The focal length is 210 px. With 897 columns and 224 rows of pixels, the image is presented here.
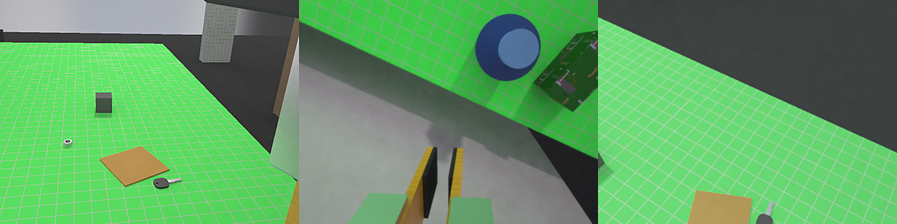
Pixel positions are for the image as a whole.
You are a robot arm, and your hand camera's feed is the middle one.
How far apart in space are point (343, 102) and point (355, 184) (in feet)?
0.675

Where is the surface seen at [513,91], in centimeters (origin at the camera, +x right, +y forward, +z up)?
(11.4, 35.6, 3.5)

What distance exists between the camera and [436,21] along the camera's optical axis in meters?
0.339

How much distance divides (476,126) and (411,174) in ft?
1.035

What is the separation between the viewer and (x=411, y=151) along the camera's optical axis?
1.119ft

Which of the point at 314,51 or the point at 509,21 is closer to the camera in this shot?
the point at 509,21

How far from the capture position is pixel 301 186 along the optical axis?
0.214m

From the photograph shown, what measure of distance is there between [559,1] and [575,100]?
0.519ft

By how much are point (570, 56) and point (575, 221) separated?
0.282 metres

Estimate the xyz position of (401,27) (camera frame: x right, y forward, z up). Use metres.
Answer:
(-0.076, 0.349, 0.138)

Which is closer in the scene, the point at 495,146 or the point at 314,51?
the point at 495,146

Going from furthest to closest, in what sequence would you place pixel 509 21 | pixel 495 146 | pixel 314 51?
1. pixel 314 51
2. pixel 495 146
3. pixel 509 21

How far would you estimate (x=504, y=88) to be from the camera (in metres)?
0.357

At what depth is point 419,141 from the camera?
37.8cm

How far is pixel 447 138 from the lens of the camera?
0.438m

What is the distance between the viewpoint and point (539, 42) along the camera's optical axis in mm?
203

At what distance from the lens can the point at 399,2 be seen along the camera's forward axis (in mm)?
338
